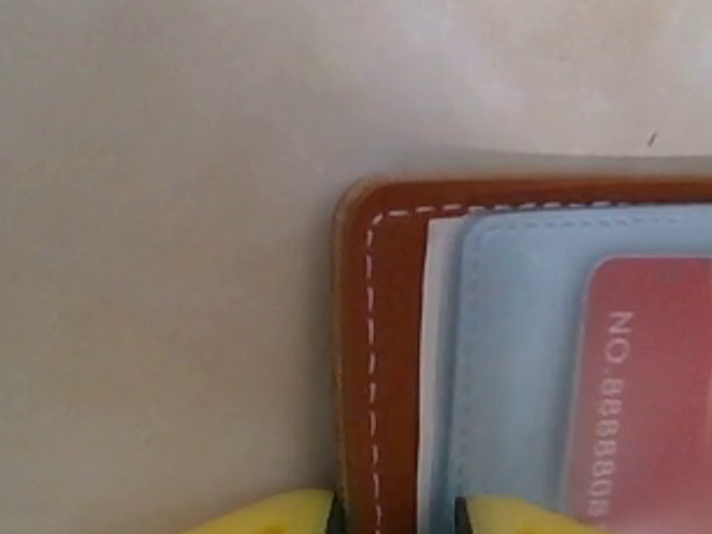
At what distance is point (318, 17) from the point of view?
0.08 metres

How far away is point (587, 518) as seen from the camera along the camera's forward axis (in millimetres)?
99

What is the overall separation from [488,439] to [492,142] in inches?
1.18

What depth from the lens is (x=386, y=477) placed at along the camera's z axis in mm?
90

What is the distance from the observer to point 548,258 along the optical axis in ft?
0.30

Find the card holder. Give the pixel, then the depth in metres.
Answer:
[383, 337], 0.087 metres

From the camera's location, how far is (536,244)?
90 mm

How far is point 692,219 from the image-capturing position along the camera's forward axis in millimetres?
95

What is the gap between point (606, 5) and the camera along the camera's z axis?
0.09 m

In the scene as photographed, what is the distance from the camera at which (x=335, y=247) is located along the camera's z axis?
87 millimetres

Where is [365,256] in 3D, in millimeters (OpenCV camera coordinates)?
(1, -1, 86)

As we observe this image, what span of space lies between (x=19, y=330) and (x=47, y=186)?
0.01 metres

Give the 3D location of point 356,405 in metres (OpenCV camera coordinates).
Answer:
(0.000, 0.013, 0.088)

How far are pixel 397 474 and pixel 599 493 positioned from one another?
2.4cm

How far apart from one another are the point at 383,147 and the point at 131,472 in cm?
3.9
